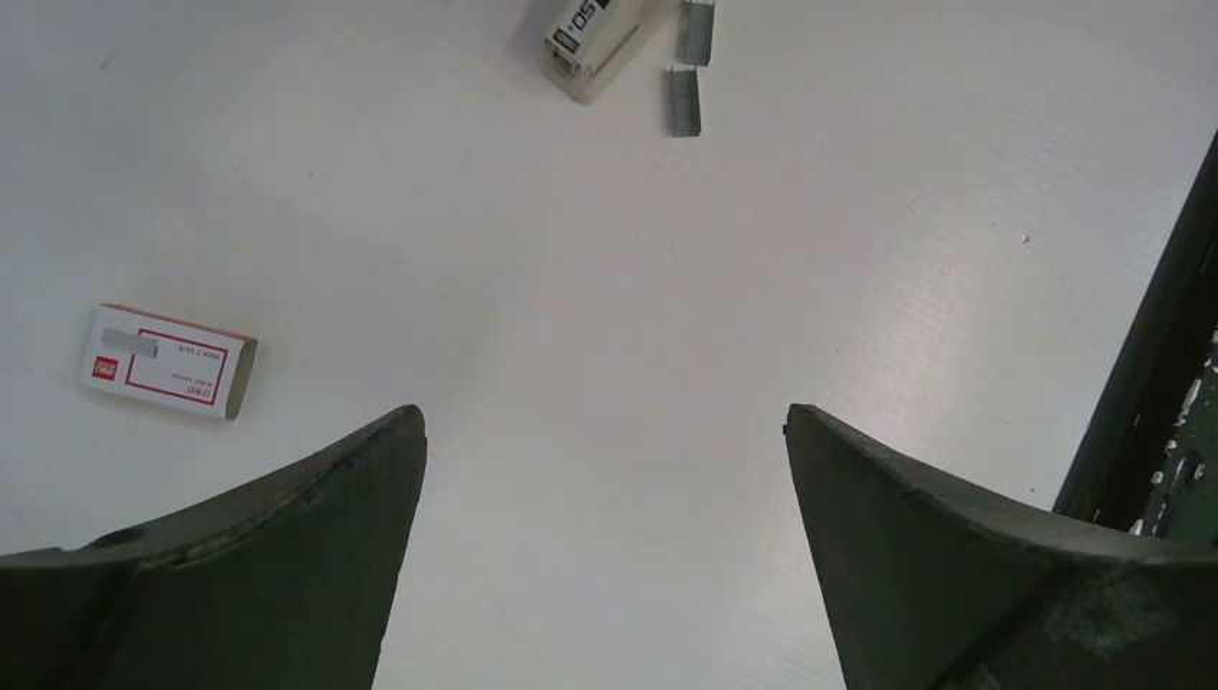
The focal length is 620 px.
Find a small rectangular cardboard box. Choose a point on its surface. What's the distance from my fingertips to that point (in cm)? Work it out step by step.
Where the fingertips would meet: at (605, 422), depth ≈ 14.9 cm
Small rectangular cardboard box: at (163, 360), depth ≈ 28.4 cm
Ahead = object depth − fingertip depth = 28.4 − 14.9 = 13.5 cm
Right of the fingertips ≈ -20.7 cm
Down from the fingertips ≈ -1.3 cm
Total distance = √(ahead² + right² + down²) = √(13.5² + (-20.7)² + (-1.3)²) = 24.7 cm
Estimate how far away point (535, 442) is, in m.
0.301
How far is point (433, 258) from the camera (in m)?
0.305
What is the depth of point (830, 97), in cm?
32.0
